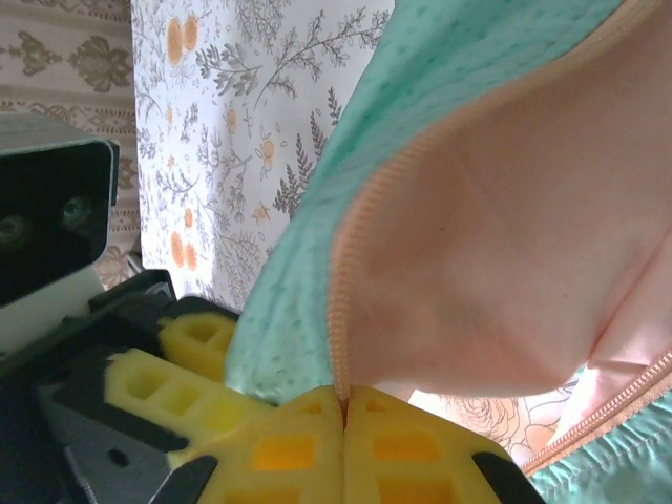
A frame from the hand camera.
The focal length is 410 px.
**The zipper at (628, 16) sideways from the fingers: how far? Round it. Say it as you would aloud.**
Right: seven centimetres

**Given the gripper's current pointing direction, how far ahead of the fingertips is the zipper at (628, 16)? Round it. Say it as you would aloud.**
Five centimetres

